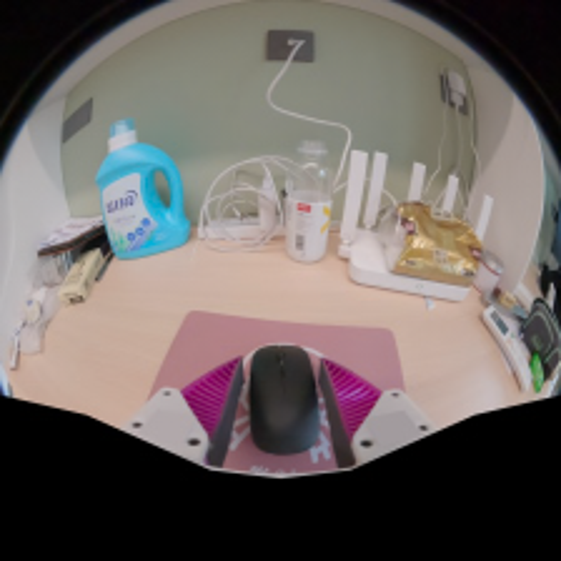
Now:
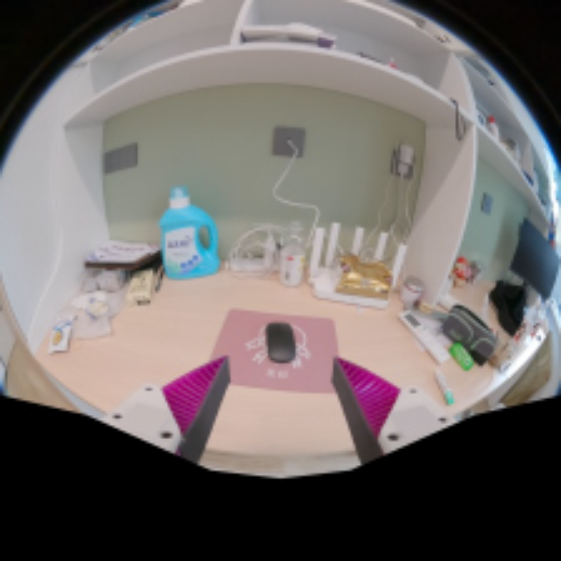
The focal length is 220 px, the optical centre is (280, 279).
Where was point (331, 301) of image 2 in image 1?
[383, 290]
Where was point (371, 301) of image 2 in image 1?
[448, 290]
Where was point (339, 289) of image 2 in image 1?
[399, 267]
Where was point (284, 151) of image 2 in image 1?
[284, 55]
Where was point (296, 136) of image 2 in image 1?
[302, 39]
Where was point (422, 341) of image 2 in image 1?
[510, 358]
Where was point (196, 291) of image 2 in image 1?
[146, 278]
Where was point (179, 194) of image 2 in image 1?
[121, 129]
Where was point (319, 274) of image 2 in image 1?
[357, 239]
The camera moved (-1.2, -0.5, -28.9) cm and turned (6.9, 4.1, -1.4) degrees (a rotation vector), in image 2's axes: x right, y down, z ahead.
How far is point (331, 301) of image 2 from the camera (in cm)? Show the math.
Match in image 1: (383, 290)
Lens distortion: too large to triangulate
Depth by eye ≈ 60.1 cm
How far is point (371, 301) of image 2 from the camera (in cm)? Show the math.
Match in image 1: (448, 290)
Lens distortion: too large to triangulate
Depth by eye ≈ 57.1 cm
